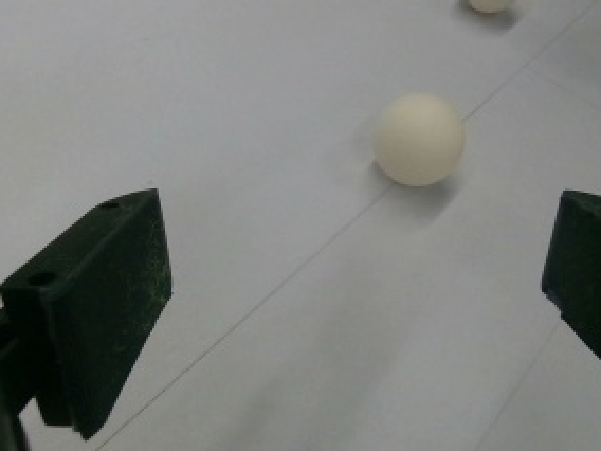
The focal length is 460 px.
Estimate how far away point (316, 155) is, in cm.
22.1
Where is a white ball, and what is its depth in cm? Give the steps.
Pixel: (420, 134)
Endpoints: (420, 94), (420, 185)
Size in the image = 185 - 94 = 91 px
Physical size ≈ 3.8 cm
Distance from the camera = focal length × physical size / size in the image = 460 × 3.8 / 91 = 19.2 cm
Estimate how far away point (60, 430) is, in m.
0.147
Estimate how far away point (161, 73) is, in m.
0.242
